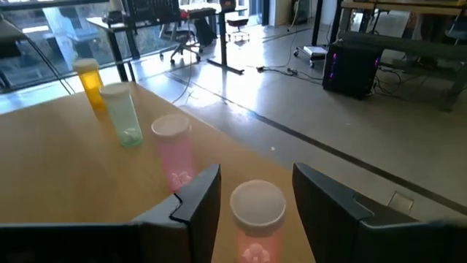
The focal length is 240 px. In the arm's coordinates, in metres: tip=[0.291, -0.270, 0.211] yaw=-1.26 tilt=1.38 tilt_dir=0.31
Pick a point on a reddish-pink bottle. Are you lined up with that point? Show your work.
Reddish-pink bottle: at (257, 218)
Spot straight below the gripper: (260, 189)
Offset right in the picture ≈ -0.003 m
Offset up in the picture ≈ -0.016 m
Picture right, in the arm's axes = (cos(yaw), sin(yaw)) = (cos(-1.26), sin(-1.26)) = (0.306, -0.952)
Picture up, in the arm's axes = (-sin(yaw), cos(yaw)) = (0.952, 0.306)
Move = offset right × picture right + offset up × picture up = -0.003 × (0.306, -0.952) + (-0.016) × (0.952, 0.306) = (-0.016, -0.002) m
Goal = tip + move = (0.291, -0.270) + (-0.016, -0.002) = (0.275, -0.272) m
Distance to move = √((-0.016)² + (-0.002)²) = 0.016 m
Lined up (within 0.02 m)? 0.016 < 0.02, so yes
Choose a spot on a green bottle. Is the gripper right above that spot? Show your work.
Green bottle: at (122, 113)
Spot straight below the gripper: (260, 189)
Offset right in the picture ≈ -0.123 m
Offset up in the picture ≈ 0.120 m
Picture right, in the arm's axes = (cos(yaw), sin(yaw)) = (cos(-1.26), sin(-1.26)) = (0.306, -0.952)
Picture up, in the arm's axes = (-sin(yaw), cos(yaw)) = (0.952, 0.306)
Move = offset right × picture right + offset up × picture up = -0.123 × (0.306, -0.952) + 0.120 × (0.952, 0.306) = (0.077, 0.154) m
Goal = tip + move = (0.291, -0.270) + (0.077, 0.154) = (0.368, -0.116) m
Distance to move = √(0.077² + 0.154²) = 0.172 m
Lined up (within 0.02 m)? 0.172 ≥ 0.02, so no
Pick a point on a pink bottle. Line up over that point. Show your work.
Pink bottle: at (174, 149)
Spot straight below the gripper: (260, 189)
Offset right in the picture ≈ -0.057 m
Offset up in the picture ≈ 0.052 m
Picture right, in the arm's axes = (cos(yaw), sin(yaw)) = (cos(-1.26), sin(-1.26)) = (0.306, -0.952)
Picture up, in the arm's axes = (-sin(yaw), cos(yaw)) = (0.952, 0.306)
Move = offset right × picture right + offset up × picture up = -0.057 × (0.306, -0.952) + 0.052 × (0.952, 0.306) = (0.032, 0.070) m
Goal = tip + move = (0.291, -0.270) + (0.032, 0.070) = (0.323, -0.200) m
Distance to move = √(0.032² + 0.070²) = 0.077 m
Already lined up (within 0.02 m)? 0.077 ≥ 0.02, so no
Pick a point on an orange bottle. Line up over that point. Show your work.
Orange bottle: at (90, 82)
Spot straight below the gripper: (260, 189)
Offset right in the picture ≈ -0.198 m
Offset up in the picture ≈ 0.201 m
Picture right, in the arm's axes = (cos(yaw), sin(yaw)) = (cos(-1.26), sin(-1.26)) = (0.306, -0.952)
Picture up, in the arm's axes = (-sin(yaw), cos(yaw)) = (0.952, 0.306)
Move = offset right × picture right + offset up × picture up = -0.198 × (0.306, -0.952) + 0.201 × (0.952, 0.306) = (0.131, 0.250) m
Goal = tip + move = (0.291, -0.270) + (0.131, 0.250) = (0.422, -0.020) m
Distance to move = √(0.131² + 0.250²) = 0.282 m
Already lined up (within 0.02 m)? 0.282 ≥ 0.02, so no
